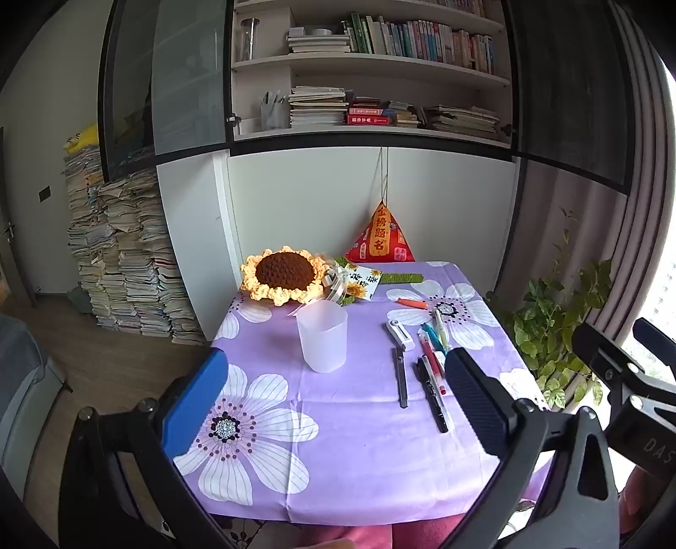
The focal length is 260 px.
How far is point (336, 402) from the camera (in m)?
0.35
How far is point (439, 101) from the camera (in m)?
0.89
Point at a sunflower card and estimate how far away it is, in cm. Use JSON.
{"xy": [362, 279], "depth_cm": 58.8}
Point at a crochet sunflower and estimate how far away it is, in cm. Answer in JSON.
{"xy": [285, 275], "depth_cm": 53.7}
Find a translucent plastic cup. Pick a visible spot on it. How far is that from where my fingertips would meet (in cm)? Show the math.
Where the fingertips would meet: pixel (339, 343), depth ≈ 13.1 cm
Translucent plastic cup: pixel (322, 321), depth ≈ 40.2 cm
Ahead = object depth - fingertip depth = 40.2 - 13.1 = 27.1 cm
Right of the fingertips ≈ -2.6 cm
Down from the fingertips ≈ 3.6 cm
Distance = √(ahead² + right² + down²) = √(27.1² + (-2.6)² + 3.6²) = 27.5 cm
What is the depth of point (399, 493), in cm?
22.2
